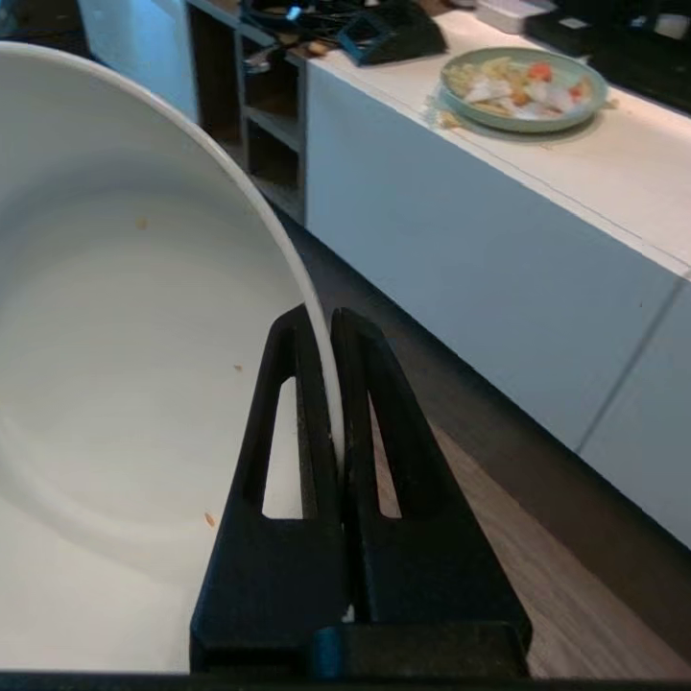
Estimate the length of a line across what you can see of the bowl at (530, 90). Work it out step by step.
Actual span ~ 19.3 cm
Endpoints: (441, 85), (608, 95)
Apparent span = sqrt((608 - 441)**2 + (95 - 85)**2) = 167 px
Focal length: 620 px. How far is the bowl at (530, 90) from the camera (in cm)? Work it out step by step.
Distance from the camera = focal length * actual span / apparent span = 620 * 19.3 / 167 = 71.7 cm
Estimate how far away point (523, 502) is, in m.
0.845
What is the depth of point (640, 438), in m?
0.670
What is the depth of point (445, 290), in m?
0.845
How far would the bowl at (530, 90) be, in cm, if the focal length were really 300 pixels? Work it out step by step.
Distance from the camera = focal length * actual span / apparent span = 300 * 19.3 / 167 = 34.7 cm
